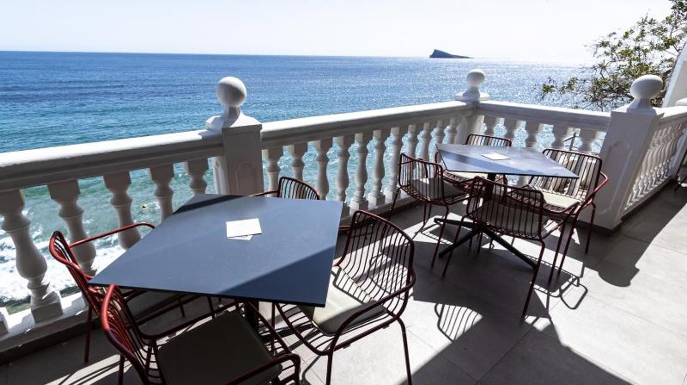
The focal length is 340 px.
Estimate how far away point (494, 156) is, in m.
2.877
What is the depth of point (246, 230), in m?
1.525
